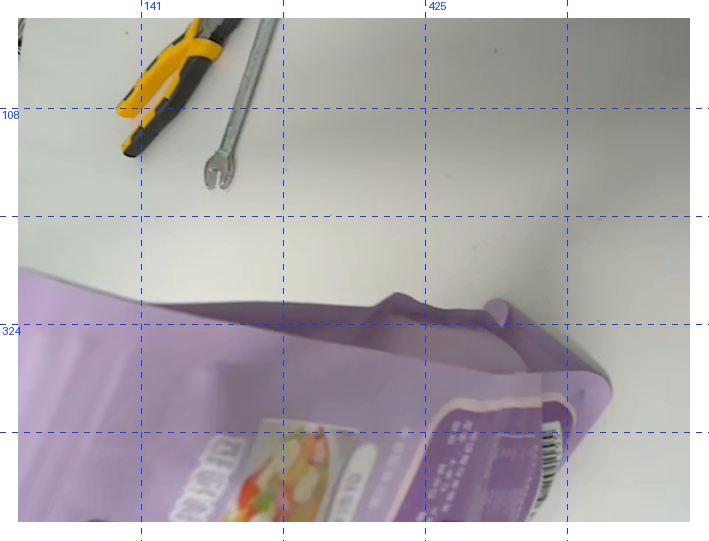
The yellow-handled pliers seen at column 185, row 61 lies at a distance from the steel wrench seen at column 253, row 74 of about 65 mm.
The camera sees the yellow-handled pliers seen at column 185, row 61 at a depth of 413 mm.
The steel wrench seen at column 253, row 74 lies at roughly 387 mm from the camera.
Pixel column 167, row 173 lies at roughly 440 mm from the camera.
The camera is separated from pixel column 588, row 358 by 252 mm.
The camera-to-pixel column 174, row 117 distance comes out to 443 mm.
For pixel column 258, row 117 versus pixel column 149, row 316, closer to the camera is pixel column 149, row 316.
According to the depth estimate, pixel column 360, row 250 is 322 mm from the camera.
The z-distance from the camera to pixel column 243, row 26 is 404 mm.
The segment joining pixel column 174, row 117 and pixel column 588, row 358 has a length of 338 mm.
